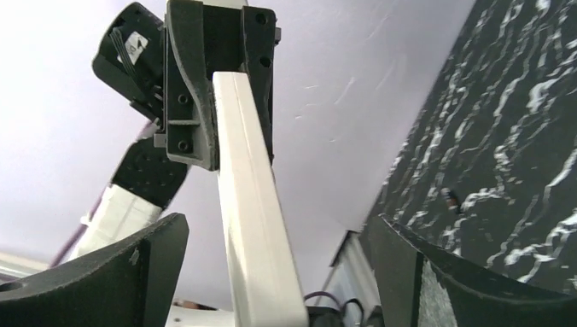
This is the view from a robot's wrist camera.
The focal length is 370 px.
Prompt: Which is closer: the spot at (324, 175), the spot at (274, 277)?
A: the spot at (324, 175) B: the spot at (274, 277)
Response: B

Prompt: I'd like the distance from the camera to the spot at (512, 74).
A: 140 mm B: 482 mm C: 259 mm
Response: B

Prompt: In this image, is the spot at (537, 10) over 1000 mm away from the camera?
A: No B: Yes
Response: A

Prompt: Which has the larger depth value, the spot at (445, 323) or the spot at (556, 61)?
A: the spot at (445, 323) B: the spot at (556, 61)
Response: B

Prompt: What is the distance between the camera and the spot at (77, 49)?
A: 388 mm B: 638 mm
Response: B

Prompt: Straight-line distance, the spot at (556, 61) to the spot at (324, 175)?
A: 274 mm B: 425 mm
Response: B

